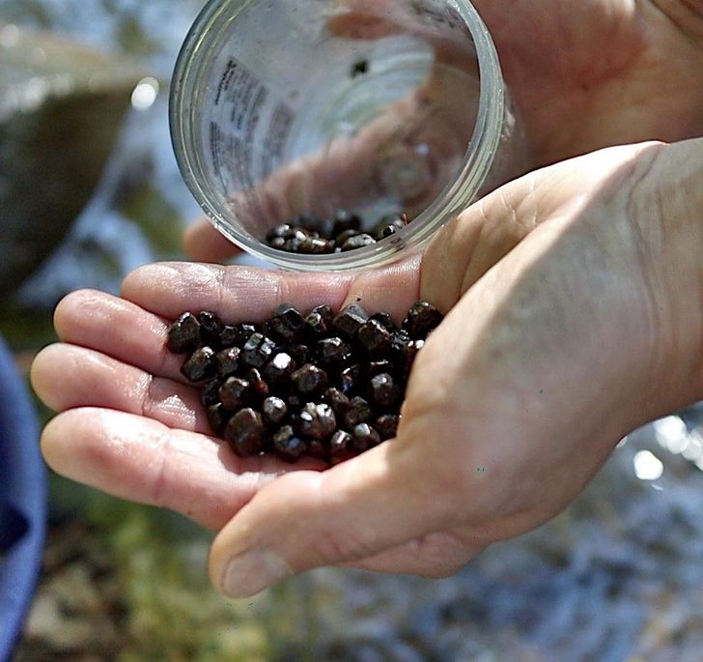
viewer distance to the rough gemstone at (245, 433) ... 32 cm
spatial distance the rough gemstone at (245, 433) to the pile of gemstone at (302, 377) ... 2 cm
the point at (190, 138) camera range ... 36 cm
distance camera to the pile of gemstone at (302, 377) ... 33 cm
farthest of the point at (672, 238) and the white label on jar at (246, 129) ... The white label on jar at (246, 129)
the point at (469, 500) z-depth ... 28 cm
